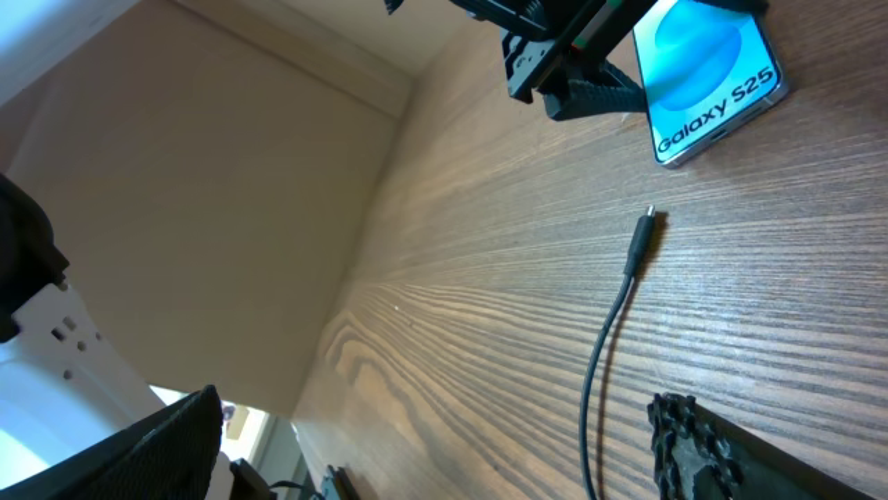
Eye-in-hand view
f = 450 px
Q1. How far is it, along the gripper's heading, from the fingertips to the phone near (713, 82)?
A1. around 180 mm

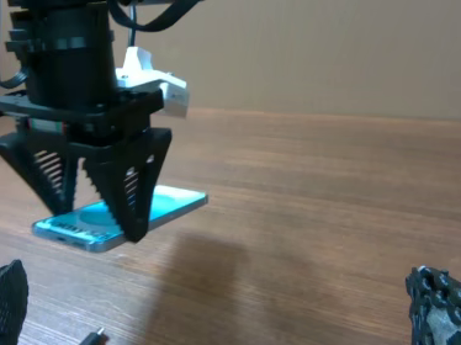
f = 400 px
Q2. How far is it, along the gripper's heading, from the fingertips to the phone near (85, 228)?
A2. around 148 mm

